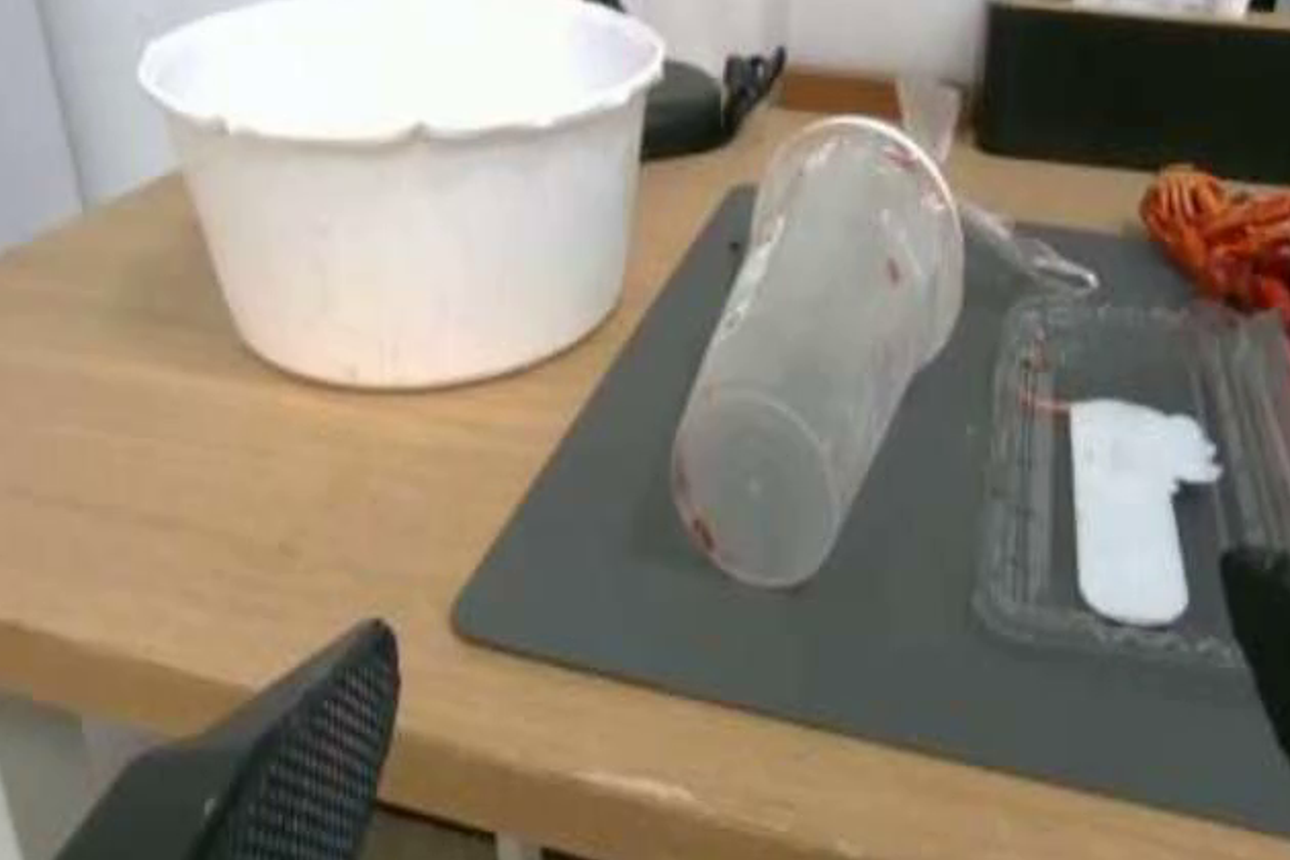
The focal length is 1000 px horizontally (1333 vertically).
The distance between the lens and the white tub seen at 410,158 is 366 mm.
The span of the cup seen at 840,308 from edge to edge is 69 mm.
